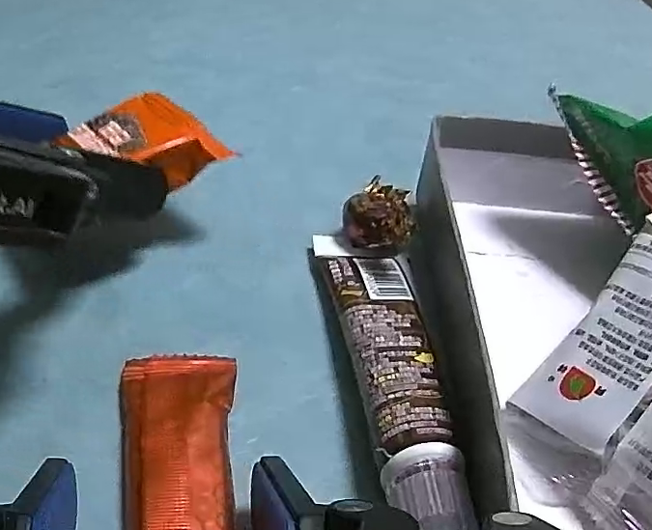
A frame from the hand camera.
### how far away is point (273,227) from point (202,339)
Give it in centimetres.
roughly 6.4 centimetres

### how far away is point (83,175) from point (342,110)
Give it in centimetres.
roughly 20.3 centimetres

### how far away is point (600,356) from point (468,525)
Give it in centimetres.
roughly 6.5 centimetres

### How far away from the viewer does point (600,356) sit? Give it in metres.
roughly 0.190 metres

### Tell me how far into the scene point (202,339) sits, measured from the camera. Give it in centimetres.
roughly 22.1 centimetres

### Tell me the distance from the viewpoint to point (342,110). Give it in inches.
roughly 13.7 inches

